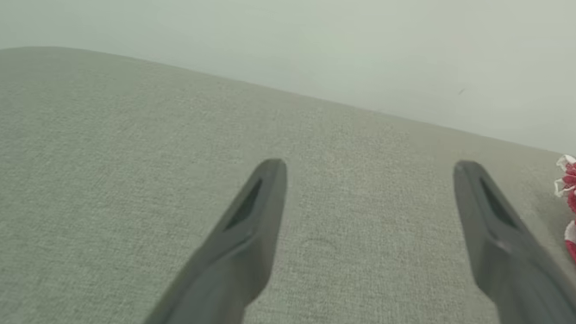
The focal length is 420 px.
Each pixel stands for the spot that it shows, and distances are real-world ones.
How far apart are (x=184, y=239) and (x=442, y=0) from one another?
50.5 centimetres

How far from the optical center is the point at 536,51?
1.914 ft

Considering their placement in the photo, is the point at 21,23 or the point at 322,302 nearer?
the point at 322,302

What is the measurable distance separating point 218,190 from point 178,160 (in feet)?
0.148

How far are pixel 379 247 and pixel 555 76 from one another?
0.530m

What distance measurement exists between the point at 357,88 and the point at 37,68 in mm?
413

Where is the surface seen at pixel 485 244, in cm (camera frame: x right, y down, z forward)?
(3.9, 1.6, 7.7)

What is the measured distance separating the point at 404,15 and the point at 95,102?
42.4 centimetres

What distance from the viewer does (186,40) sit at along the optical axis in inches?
25.35

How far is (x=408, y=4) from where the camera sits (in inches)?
22.75

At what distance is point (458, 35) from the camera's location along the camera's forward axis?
589 mm

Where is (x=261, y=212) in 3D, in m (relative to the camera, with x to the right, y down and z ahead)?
(-0.005, 0.011, 0.090)

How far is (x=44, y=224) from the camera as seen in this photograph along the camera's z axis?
0.257 meters

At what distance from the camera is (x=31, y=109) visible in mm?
358

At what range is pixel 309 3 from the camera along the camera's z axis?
1.952 feet

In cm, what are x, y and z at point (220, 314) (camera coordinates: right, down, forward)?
(-1.1, 2.5, 7.1)

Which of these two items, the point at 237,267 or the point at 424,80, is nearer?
the point at 237,267

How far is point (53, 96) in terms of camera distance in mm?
383

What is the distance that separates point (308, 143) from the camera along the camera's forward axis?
36.9cm

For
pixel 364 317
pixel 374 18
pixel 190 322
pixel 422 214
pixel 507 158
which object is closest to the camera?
pixel 190 322

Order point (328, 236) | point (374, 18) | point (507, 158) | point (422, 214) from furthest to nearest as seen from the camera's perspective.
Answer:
point (374, 18) → point (507, 158) → point (422, 214) → point (328, 236)

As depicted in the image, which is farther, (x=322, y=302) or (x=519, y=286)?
(x=322, y=302)

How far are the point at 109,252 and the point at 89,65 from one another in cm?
27.7
